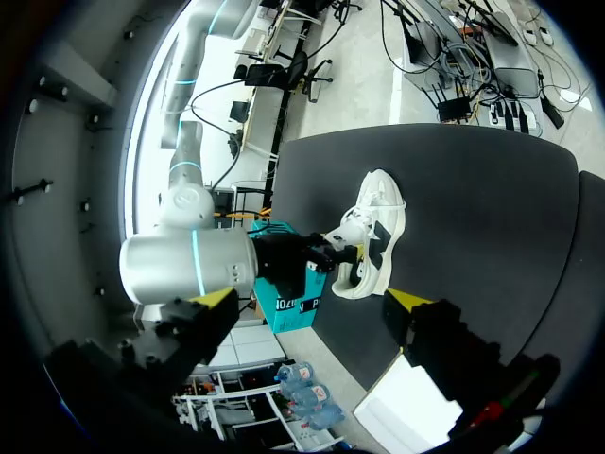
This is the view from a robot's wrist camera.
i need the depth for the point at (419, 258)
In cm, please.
Depth: 34.9 centimetres.
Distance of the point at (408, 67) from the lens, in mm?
Its depth is about 709 millimetres.
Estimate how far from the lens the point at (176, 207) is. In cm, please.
25.3 centimetres, roughly.
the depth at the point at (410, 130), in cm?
Somewhere near 36.5 centimetres.
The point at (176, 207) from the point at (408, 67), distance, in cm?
It comes to 117.7 centimetres.
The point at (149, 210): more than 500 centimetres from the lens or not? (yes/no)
No
